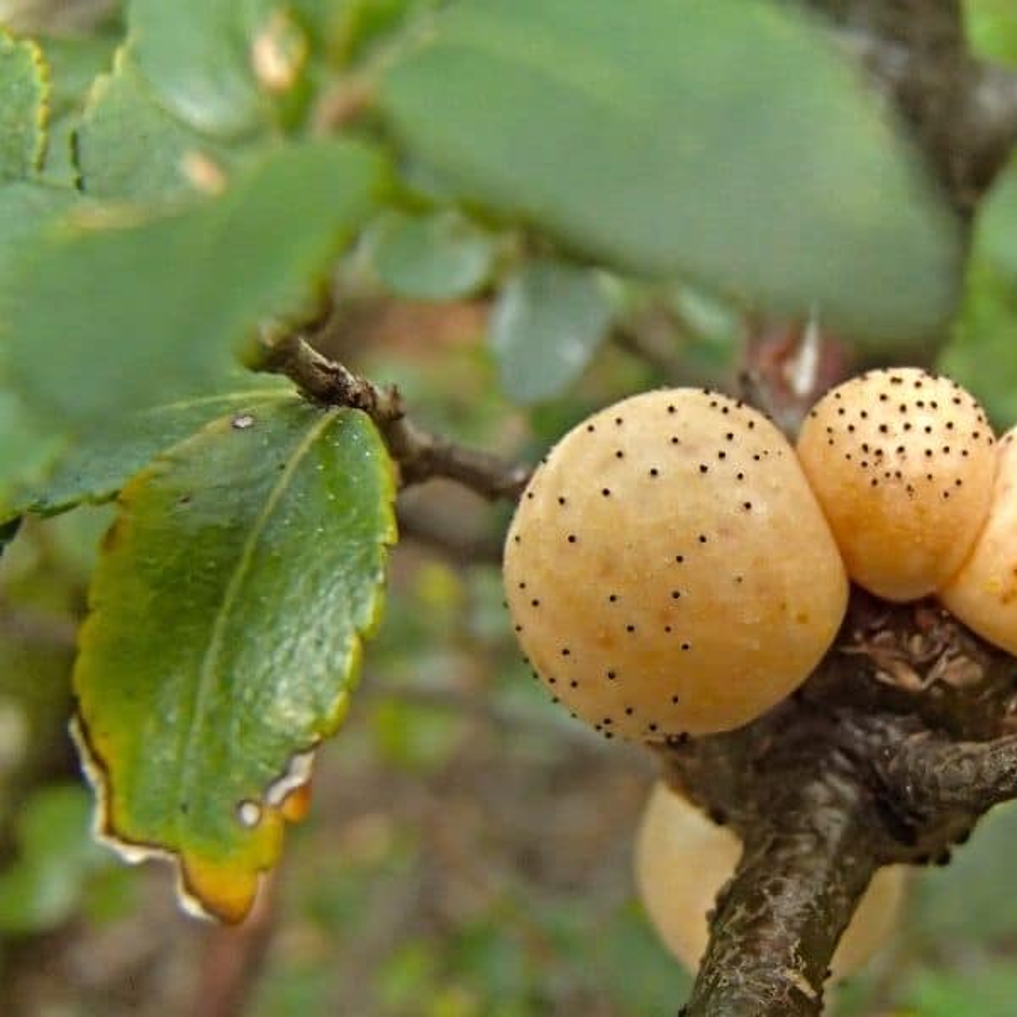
The camera sees the green leaf at pixel x=233, y=636 at a depth of 12 cm.
From the camera's viewpoint, the closer of the thin side branch at pixel x=397, y=424 and pixel x=375, y=27 is pixel x=375, y=27.
Relative to the camera, the cluster of galls at pixel x=783, y=531 sits at a depth of 12 cm.
In camera coordinates, pixel x=621, y=455 has a depth of 12 cm.
